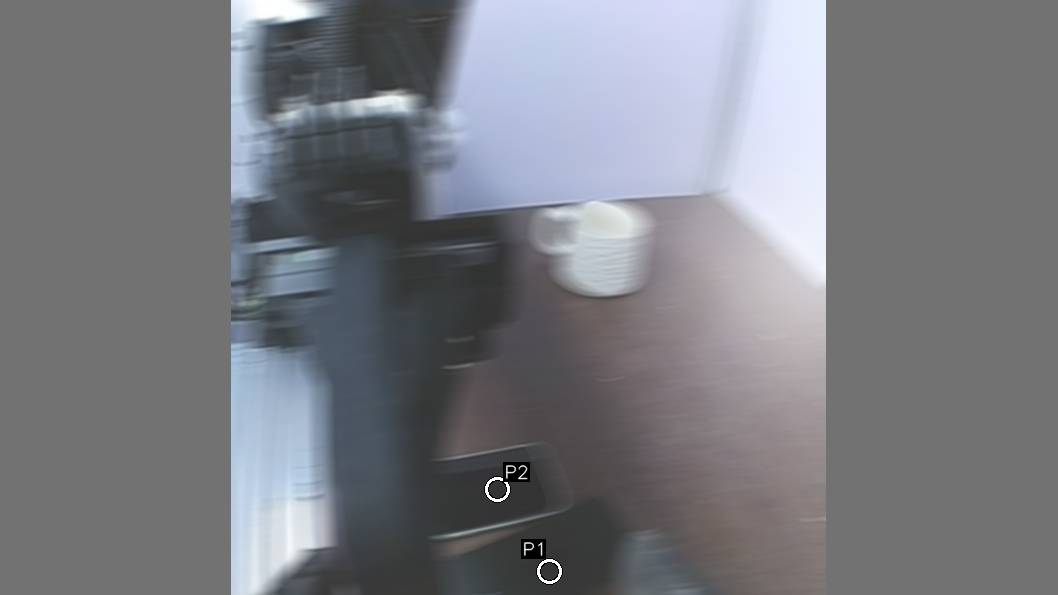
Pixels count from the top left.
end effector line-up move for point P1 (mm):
right: 53, then down: 228
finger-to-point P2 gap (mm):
312
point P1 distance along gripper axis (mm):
160
